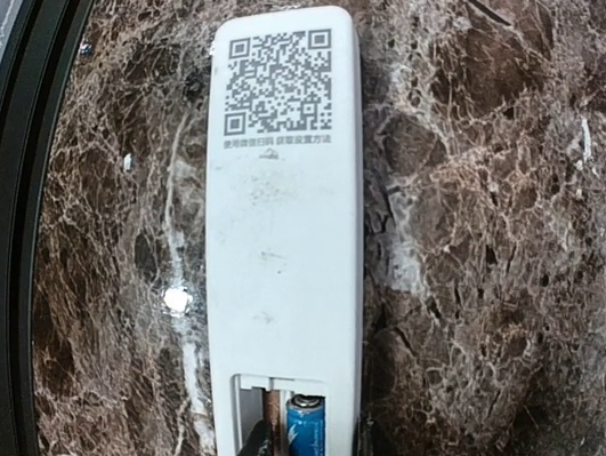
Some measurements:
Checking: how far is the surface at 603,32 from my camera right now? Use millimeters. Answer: Maybe 84 mm.
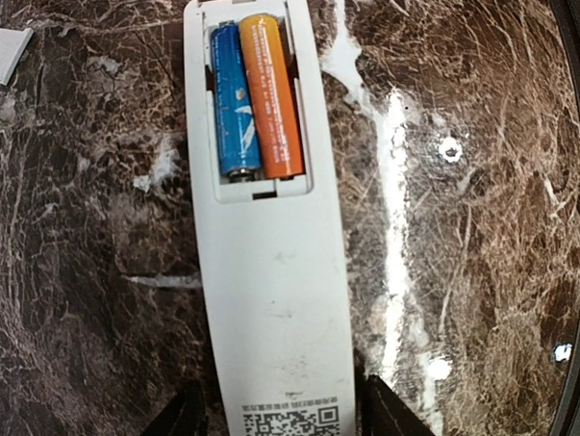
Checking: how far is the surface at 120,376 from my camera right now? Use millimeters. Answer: Maybe 96 mm.
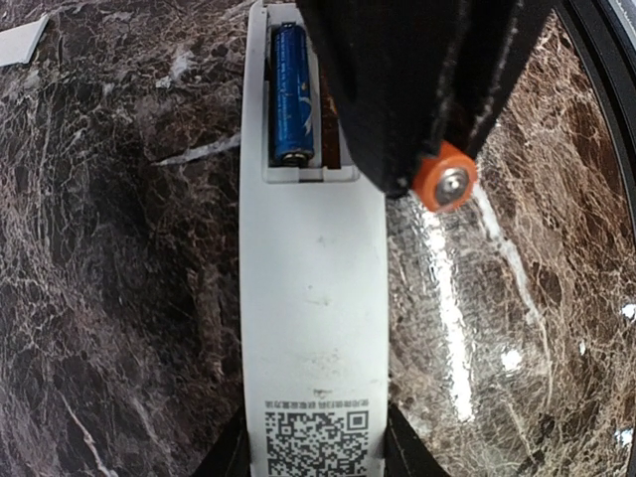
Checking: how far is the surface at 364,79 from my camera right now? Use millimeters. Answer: Maybe 40 mm.
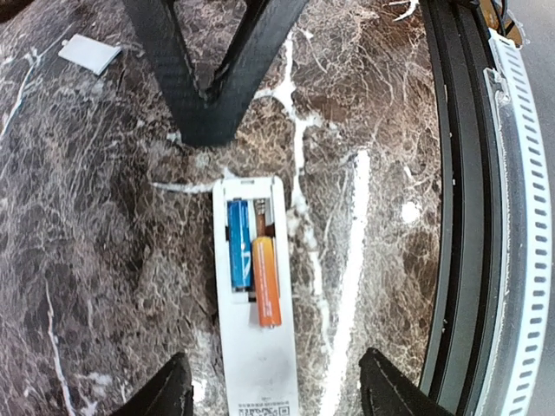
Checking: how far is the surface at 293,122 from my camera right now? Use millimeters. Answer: Maybe 177 mm.
